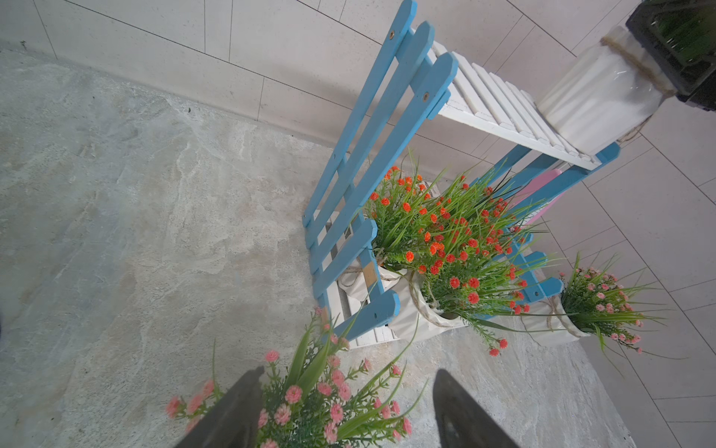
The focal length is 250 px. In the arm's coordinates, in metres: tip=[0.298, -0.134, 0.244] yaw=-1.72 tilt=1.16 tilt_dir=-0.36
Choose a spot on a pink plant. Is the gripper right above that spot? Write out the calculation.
Pink plant: pixel (294, 391)
Spot straight below the gripper: (292, 396)
Error right in the picture ≈ 0.002 m
Error up in the picture ≈ 0.002 m
Picture right, in the arm's axes = (cos(yaw), sin(yaw)) = (cos(-1.72), sin(-1.72)) = (-0.149, -0.989)
Picture up, in the arm's axes = (-sin(yaw), cos(yaw)) = (0.989, -0.149)
Move = error right * picture right + error up * picture up = 0.002 * (-0.149, -0.989) + 0.002 * (0.989, -0.149) = (0.002, -0.002) m
Target = tip + move = (0.298, -0.134) + (0.002, -0.002) = (0.300, -0.136) m
Length of the move = sqrt(0.002^2 + (-0.002)^2) = 0.003 m
Lined up (within 0.02 m)? 0.003 < 0.02, so yes
